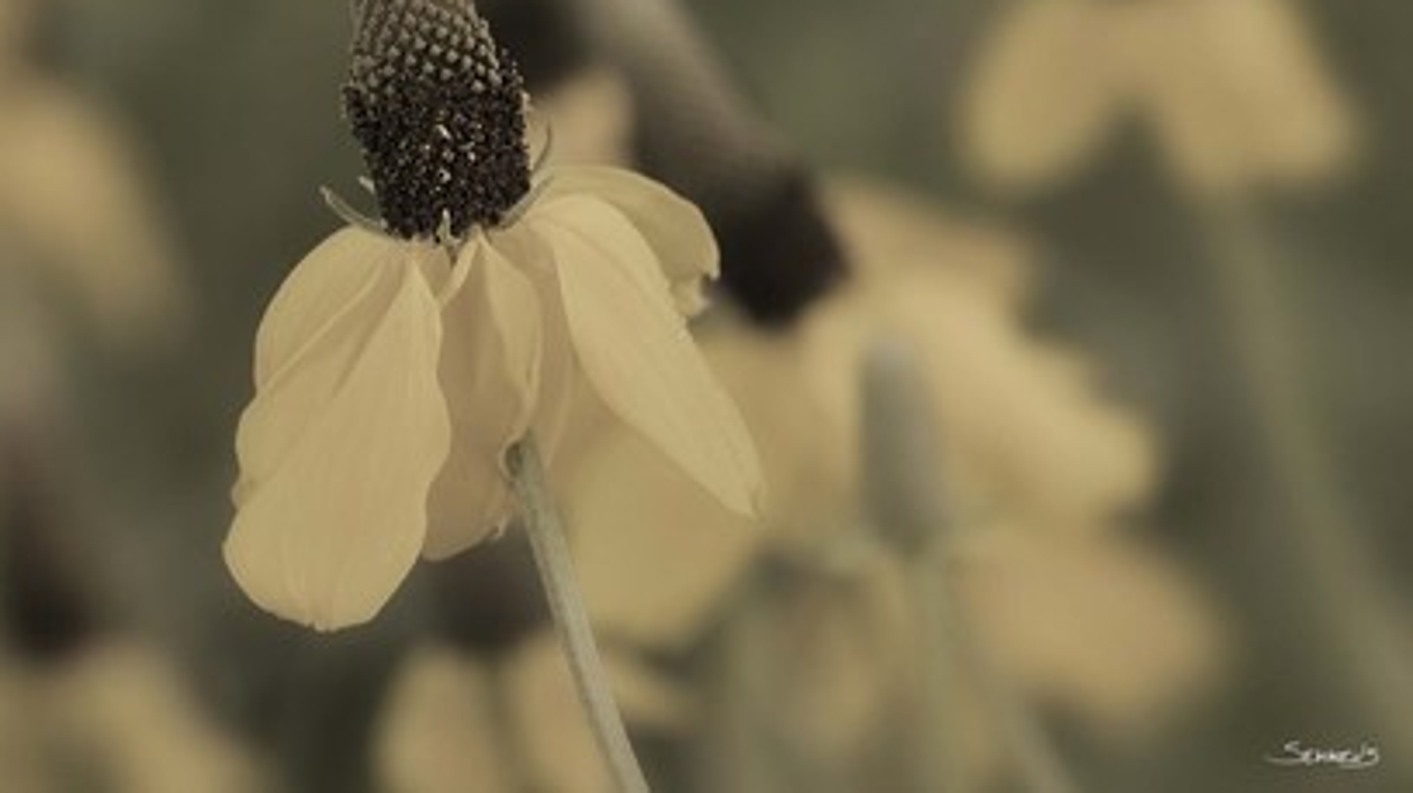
Can the hand, opened 3 cm, get around the drooping petal at column 348, row 469?
yes
If I drew a straight line from the drooping petal at column 348, row 469 to the dark seed cone at column 413, row 22, how long would it be? No need to be exact.
The vector from the drooping petal at column 348, row 469 to the dark seed cone at column 413, row 22 has a length of 4 cm.
What's the range from the camera to the drooping petal at column 348, row 469? No need to be exact.
The estimated depth of the drooping petal at column 348, row 469 from the camera is 36 cm.
